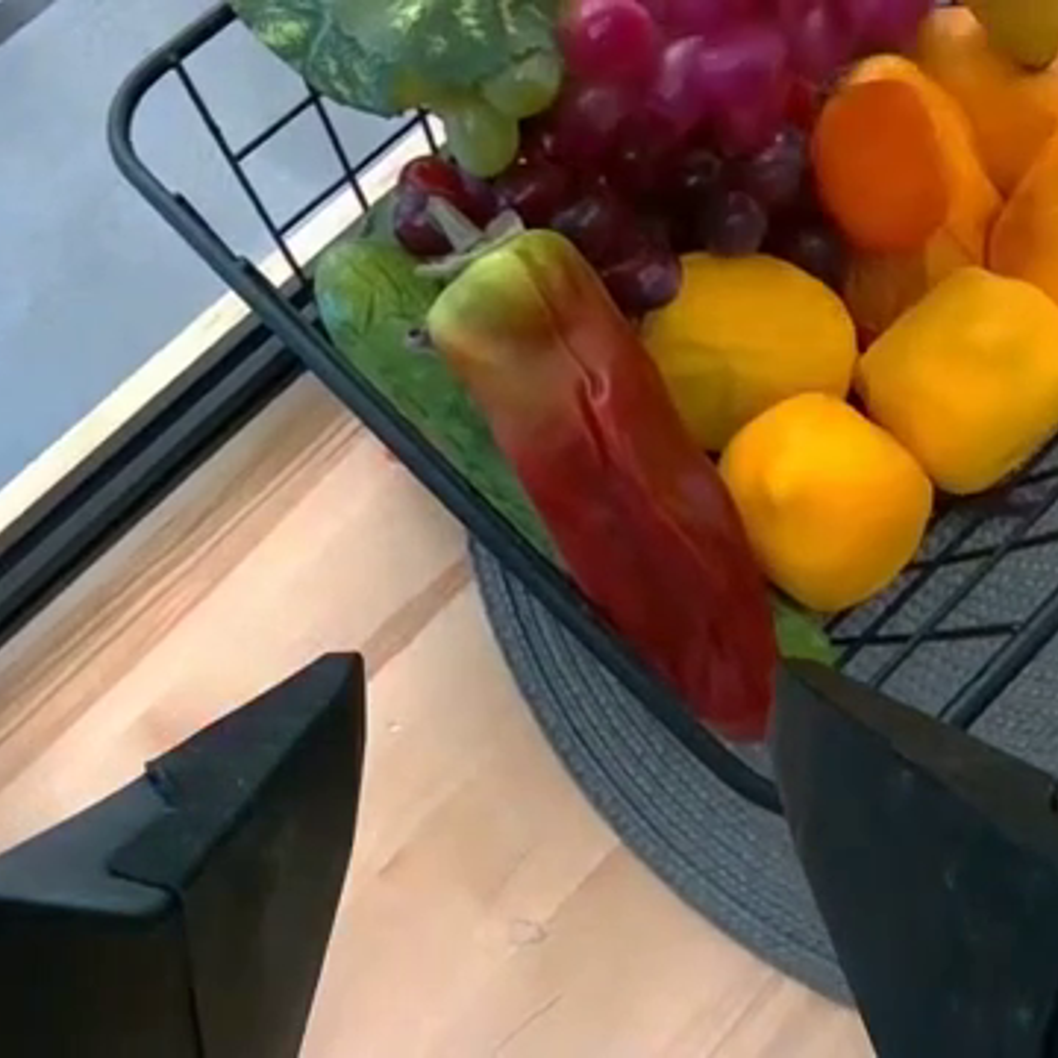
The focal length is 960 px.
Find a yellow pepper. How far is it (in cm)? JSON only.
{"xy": [974, 368], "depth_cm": 22.1}
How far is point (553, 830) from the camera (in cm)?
28.2
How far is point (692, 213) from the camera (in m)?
0.25
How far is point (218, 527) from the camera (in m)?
0.32
